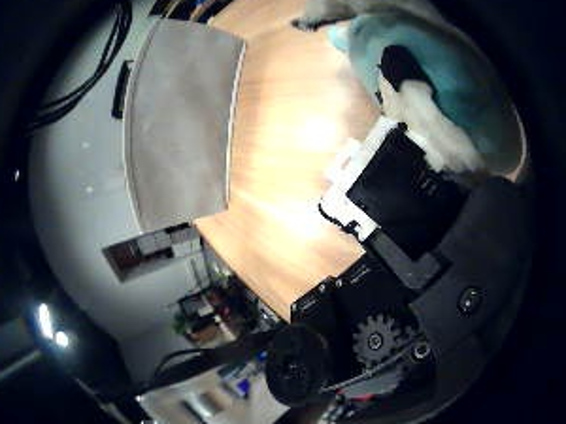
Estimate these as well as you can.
Along the camera's viewing axis, how much farther is the surface at x=195, y=270 than the surface at x=248, y=115, in mm? Format: JSON
Answer:
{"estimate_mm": 2825}
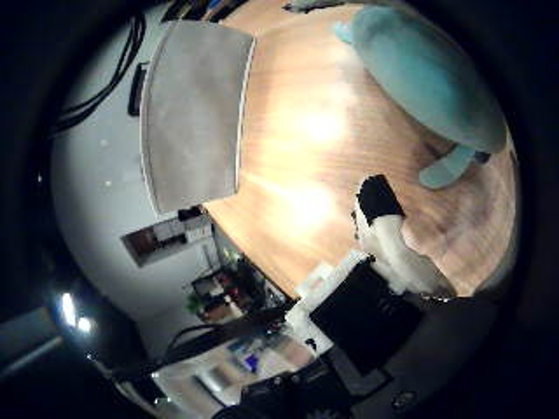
Along the camera's viewing axis, how much farther is the surface at x=259, y=281 than the surface at x=262, y=187, in mm? Format: JSON
Answer:
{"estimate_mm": 1863}
